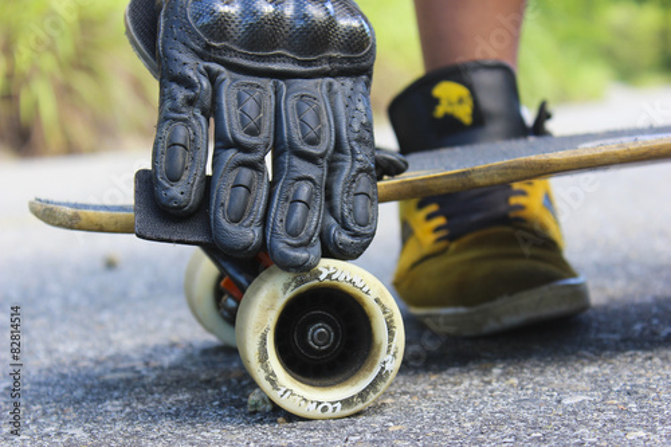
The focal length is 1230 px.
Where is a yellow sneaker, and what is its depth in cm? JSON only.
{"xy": [479, 226], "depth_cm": 68.3}
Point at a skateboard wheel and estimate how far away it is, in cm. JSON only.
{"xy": [321, 338], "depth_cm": 55.7}
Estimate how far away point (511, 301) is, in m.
0.670
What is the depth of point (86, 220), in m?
0.597
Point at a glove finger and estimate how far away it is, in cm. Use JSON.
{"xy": [299, 173], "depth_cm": 55.5}
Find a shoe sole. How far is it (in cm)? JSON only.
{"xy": [509, 310], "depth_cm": 67.1}
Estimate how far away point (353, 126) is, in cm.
57.0
